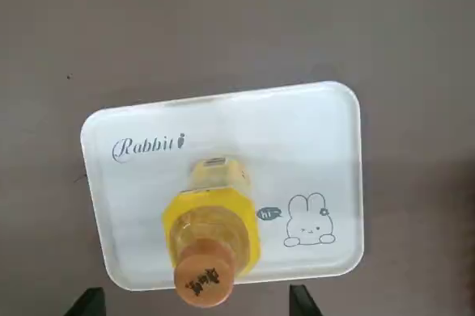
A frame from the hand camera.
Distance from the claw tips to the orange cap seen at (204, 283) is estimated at 0.009 m.
